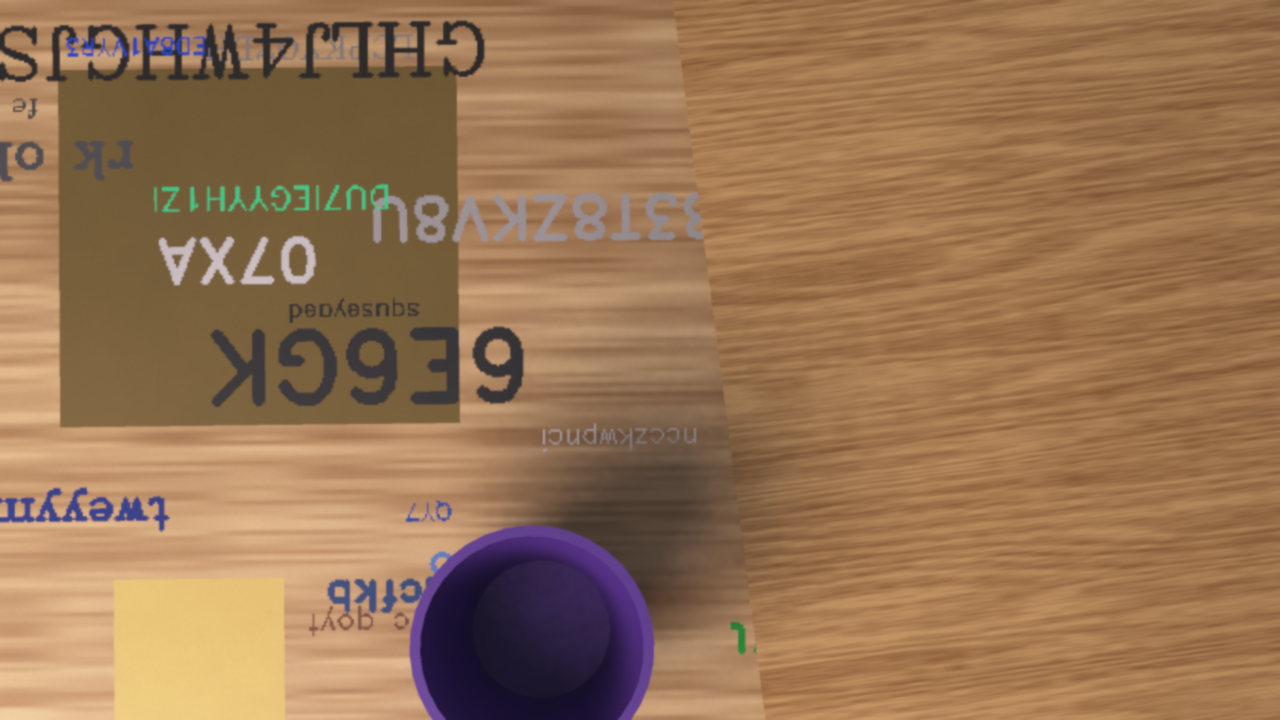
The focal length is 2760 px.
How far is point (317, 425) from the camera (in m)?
0.86
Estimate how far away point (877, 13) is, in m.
0.86
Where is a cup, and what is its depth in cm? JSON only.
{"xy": [531, 631], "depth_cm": 85.4}
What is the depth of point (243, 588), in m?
0.86
